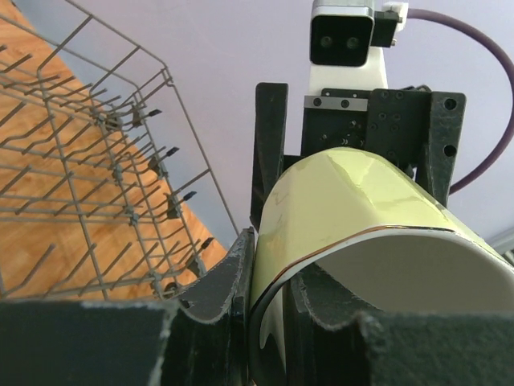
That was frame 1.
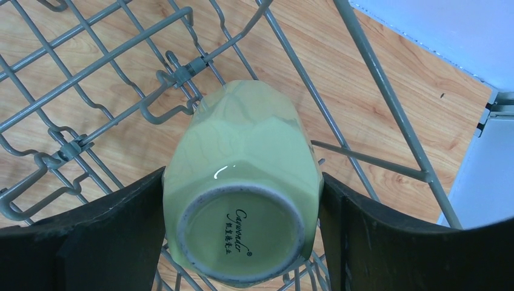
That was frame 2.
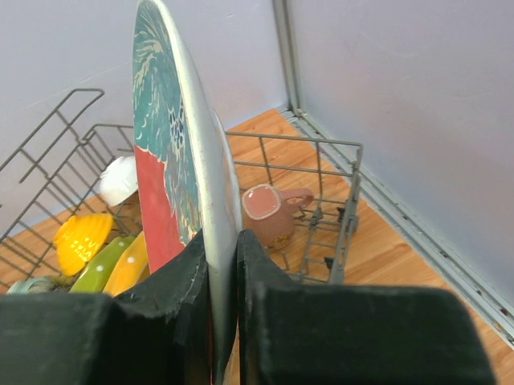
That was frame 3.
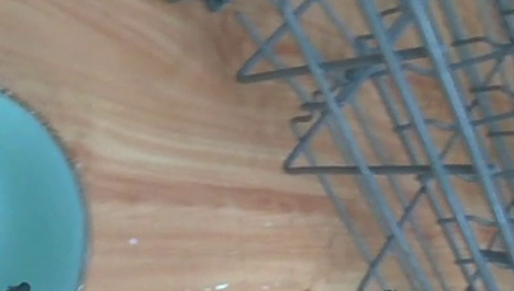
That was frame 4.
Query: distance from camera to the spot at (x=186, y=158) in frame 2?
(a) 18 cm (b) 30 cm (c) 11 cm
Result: (c) 11 cm
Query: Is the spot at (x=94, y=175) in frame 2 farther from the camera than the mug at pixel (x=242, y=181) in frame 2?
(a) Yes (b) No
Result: (a) Yes
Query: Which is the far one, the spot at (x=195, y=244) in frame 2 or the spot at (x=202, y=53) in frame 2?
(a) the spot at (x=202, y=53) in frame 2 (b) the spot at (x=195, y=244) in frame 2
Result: (a) the spot at (x=202, y=53) in frame 2
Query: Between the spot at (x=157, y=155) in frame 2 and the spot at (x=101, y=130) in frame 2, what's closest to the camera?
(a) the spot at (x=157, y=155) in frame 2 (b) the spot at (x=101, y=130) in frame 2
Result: (b) the spot at (x=101, y=130) in frame 2
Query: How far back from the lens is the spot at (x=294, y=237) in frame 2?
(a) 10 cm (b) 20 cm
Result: (a) 10 cm
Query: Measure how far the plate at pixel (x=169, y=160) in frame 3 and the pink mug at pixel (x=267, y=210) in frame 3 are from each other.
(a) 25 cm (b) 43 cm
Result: (a) 25 cm
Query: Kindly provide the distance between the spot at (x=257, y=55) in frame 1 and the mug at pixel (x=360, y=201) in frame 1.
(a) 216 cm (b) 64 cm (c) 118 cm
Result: (b) 64 cm
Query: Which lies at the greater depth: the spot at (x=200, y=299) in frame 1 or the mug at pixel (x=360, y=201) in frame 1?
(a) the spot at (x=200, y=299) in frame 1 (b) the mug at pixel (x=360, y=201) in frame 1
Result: (b) the mug at pixel (x=360, y=201) in frame 1
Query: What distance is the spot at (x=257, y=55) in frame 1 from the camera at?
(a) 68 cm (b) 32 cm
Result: (a) 68 cm
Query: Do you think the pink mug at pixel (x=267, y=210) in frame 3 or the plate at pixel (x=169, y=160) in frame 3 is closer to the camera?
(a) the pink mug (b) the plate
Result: (b) the plate
